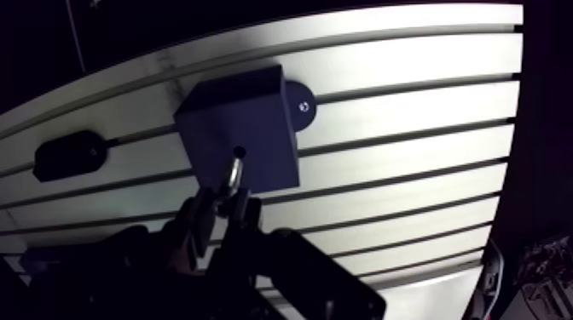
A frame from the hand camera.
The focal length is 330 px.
- Checking: how far is the spot at <168, 206> from my camera right now?
- Approx. 34.4 centimeters
- Compared with the spot at <9, 137>, is the spot at <310, 31> closer to the camera? Write 1 for yes and 0 for no.
- 1
- How much more distant than the spot at <217, 37> is the spot at <134, 140>?
- Approx. 5.6 centimeters
